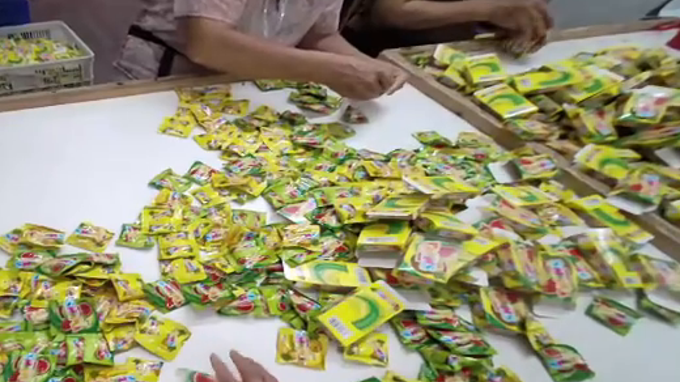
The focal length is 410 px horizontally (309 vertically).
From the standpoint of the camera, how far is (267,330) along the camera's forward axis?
51.9 centimetres

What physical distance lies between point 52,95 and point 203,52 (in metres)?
0.293

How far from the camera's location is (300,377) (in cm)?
49.0

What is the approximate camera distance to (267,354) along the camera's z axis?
1.609ft

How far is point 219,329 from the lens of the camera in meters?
0.490

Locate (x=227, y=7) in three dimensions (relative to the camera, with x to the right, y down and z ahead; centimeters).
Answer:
(-19.1, -40.9, 78.4)

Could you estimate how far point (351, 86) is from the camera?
84.6cm

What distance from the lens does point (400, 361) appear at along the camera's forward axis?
0.572m

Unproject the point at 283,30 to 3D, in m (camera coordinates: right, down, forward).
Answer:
(-0.128, -0.434, 0.997)

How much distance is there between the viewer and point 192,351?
1.463 ft

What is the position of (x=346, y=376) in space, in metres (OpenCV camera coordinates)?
(0.018, 0.296, 0.516)

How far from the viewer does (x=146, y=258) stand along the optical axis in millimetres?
532

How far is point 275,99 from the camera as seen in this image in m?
0.980
